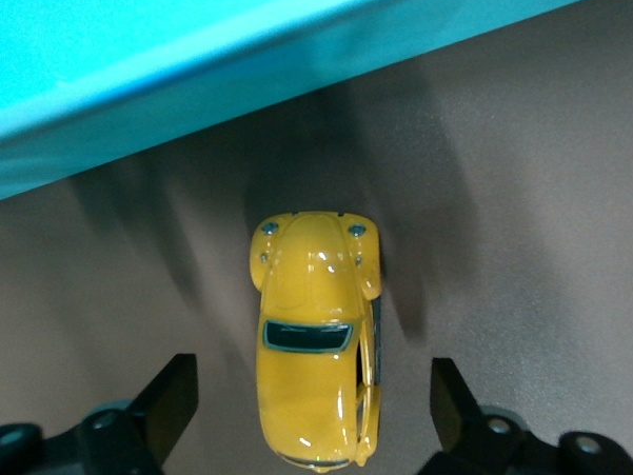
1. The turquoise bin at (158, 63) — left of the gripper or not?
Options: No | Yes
Yes
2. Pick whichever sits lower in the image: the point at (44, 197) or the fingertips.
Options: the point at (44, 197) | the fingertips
the fingertips
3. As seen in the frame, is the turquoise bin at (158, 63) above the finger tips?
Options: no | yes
yes
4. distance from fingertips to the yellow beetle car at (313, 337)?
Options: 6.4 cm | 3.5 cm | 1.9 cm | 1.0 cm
3.5 cm
